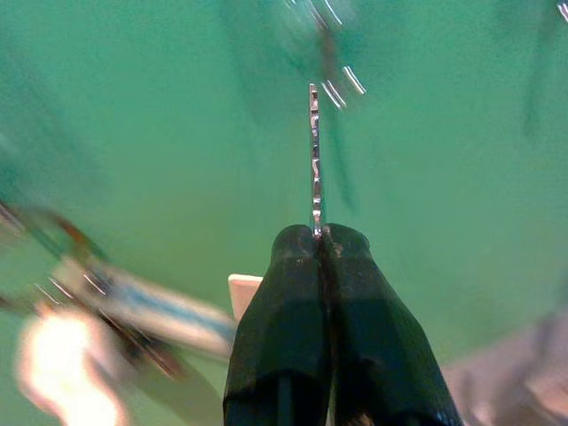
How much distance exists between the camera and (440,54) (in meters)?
0.120

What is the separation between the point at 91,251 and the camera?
4.51 inches

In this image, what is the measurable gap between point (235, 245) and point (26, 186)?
0.067 m

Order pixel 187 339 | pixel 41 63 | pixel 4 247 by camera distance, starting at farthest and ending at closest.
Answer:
pixel 187 339 > pixel 4 247 > pixel 41 63

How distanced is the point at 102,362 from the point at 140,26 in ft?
0.326

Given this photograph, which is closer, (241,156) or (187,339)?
(241,156)

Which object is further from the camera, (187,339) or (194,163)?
(187,339)

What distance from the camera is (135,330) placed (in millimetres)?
127

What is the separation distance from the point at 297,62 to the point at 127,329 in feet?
0.345

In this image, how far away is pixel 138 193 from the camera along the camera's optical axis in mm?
110

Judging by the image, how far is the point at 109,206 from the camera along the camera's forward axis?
0.109 meters

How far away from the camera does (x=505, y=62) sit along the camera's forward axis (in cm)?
13.1

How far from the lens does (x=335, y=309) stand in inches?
2.64

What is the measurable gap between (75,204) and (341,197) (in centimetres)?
9.0

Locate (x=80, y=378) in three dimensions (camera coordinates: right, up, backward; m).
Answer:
(-0.063, -0.051, -0.109)

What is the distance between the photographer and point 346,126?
123 mm

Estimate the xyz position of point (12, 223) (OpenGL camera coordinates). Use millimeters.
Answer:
(-77, -3, -101)

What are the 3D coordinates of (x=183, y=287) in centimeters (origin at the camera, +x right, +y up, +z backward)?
(-3.9, -2.9, -13.8)

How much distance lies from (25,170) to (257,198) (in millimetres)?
68

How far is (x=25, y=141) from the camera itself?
91 mm

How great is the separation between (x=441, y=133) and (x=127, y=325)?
0.444 feet

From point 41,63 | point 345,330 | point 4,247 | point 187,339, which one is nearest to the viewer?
point 345,330

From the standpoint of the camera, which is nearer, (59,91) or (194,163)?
(59,91)
